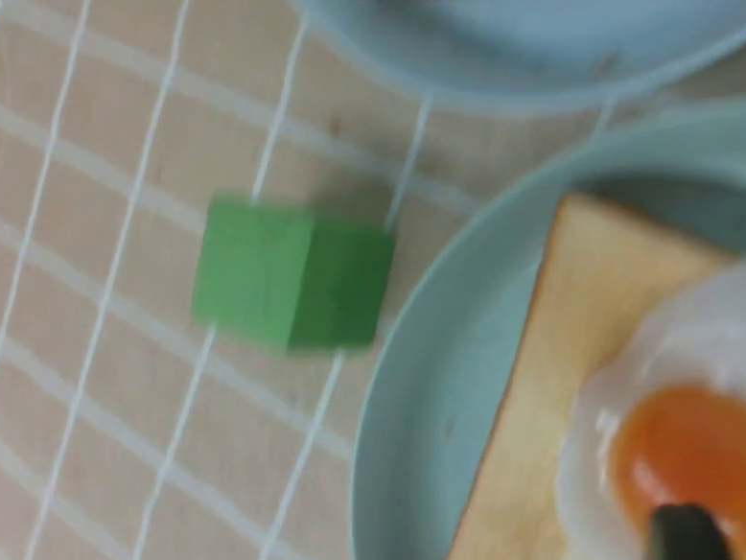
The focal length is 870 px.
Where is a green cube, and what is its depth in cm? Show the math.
Pixel: (292, 265)
Edges: (199, 262), (382, 297)
Span in pixels = sqrt((382 - 199)^2 + (297 - 262)^2) = 186 px
Actual span: about 4.8 cm
Distance = focal length * actual span / span in pixels = 870 * 4.8 / 186 = 22.5 cm
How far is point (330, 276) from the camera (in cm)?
21.6
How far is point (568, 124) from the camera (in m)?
0.208
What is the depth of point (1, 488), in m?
0.327
